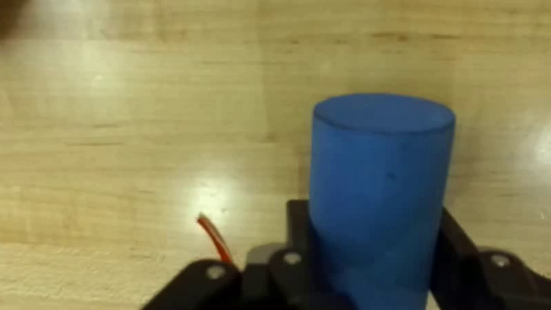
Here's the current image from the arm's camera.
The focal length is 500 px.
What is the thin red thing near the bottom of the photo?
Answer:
It looks like a piece of wire.
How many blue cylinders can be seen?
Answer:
There is one blue cylinder.
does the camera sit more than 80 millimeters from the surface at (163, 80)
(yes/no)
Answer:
yes
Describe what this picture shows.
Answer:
A black robot gripper is at a blue cylinder above a light wooden surface, with a bit of red wire sticking up beside it.
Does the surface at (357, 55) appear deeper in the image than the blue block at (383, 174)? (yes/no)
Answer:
yes
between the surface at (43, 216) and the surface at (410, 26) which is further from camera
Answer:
surface at (43, 216)
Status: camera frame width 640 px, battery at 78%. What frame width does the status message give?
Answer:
640 px
